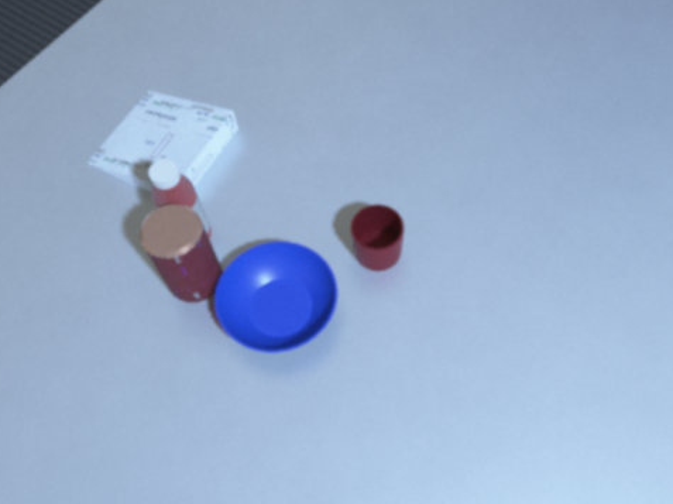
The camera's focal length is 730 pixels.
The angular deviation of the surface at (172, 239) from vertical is 90°.
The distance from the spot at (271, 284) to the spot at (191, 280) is 100 mm.
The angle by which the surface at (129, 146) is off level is 14°.
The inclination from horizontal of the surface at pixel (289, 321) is 0°.
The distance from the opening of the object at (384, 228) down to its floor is 53 mm.
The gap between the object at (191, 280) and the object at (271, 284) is 9 mm.
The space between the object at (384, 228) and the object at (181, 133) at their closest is 223 mm.
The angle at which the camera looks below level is 61°.
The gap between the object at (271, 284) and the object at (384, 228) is 38 mm.
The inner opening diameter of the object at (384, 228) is 57 mm.
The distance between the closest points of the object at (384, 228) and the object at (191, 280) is 157 mm.
